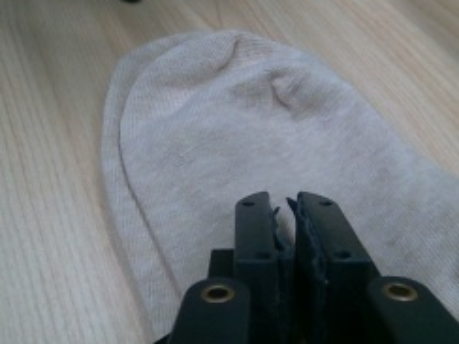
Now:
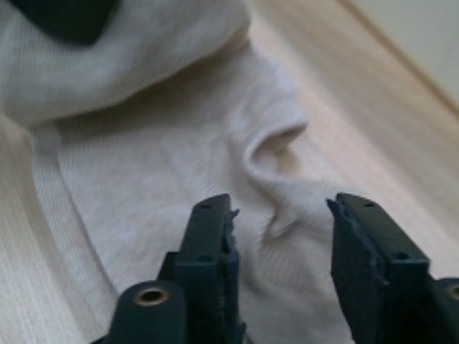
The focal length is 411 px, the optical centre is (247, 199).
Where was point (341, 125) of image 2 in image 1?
out of view
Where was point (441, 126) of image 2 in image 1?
out of view
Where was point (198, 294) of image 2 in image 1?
on the gripper
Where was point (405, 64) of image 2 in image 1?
out of view
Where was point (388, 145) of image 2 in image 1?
out of view
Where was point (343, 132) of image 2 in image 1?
out of view
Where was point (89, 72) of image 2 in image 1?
moved
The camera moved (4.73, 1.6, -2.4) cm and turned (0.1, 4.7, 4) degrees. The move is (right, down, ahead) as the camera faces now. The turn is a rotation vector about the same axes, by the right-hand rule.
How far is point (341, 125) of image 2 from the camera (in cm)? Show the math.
In image 1: out of view, so can't triangulate
Depth by eye: about 16.0 cm
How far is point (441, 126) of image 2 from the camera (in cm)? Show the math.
In image 1: out of view, so can't triangulate
Depth by eye: about 16.2 cm
